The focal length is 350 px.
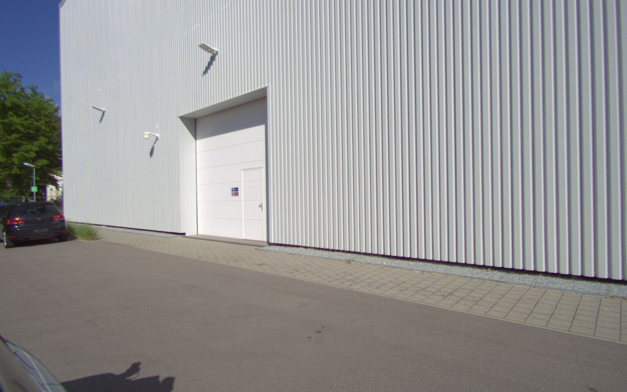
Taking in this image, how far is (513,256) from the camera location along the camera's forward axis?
5.57 meters

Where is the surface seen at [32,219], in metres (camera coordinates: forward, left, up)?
(11.43, 9.27, -0.74)

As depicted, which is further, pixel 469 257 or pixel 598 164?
pixel 469 257

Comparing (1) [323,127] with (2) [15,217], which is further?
(2) [15,217]

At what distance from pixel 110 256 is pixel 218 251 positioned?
2878mm

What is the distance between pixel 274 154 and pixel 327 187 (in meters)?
2.07

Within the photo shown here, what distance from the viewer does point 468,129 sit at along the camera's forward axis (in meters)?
6.08

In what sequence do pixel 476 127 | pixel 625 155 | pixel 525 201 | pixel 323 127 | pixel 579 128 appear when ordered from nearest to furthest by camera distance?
1. pixel 625 155
2. pixel 579 128
3. pixel 525 201
4. pixel 476 127
5. pixel 323 127

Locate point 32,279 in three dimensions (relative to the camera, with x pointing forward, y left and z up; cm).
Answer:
(686, 557, -161)

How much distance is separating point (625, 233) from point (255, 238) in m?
8.74

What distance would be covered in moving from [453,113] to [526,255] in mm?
2600

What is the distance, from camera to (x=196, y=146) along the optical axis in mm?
13322

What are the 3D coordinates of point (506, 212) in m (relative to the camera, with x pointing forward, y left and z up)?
(5.73, -3.17, -0.26)

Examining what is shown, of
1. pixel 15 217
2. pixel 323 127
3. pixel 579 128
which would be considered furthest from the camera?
pixel 15 217

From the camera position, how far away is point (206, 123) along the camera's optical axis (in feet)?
42.1

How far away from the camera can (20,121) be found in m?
34.0

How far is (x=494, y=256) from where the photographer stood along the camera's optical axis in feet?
19.0

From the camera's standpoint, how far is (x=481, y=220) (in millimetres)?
5946

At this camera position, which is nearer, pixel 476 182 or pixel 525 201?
pixel 525 201

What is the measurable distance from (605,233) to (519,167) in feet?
4.63

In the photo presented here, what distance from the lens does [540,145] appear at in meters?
5.37

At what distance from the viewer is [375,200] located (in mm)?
7312

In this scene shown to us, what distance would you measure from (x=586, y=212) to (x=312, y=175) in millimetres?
5327
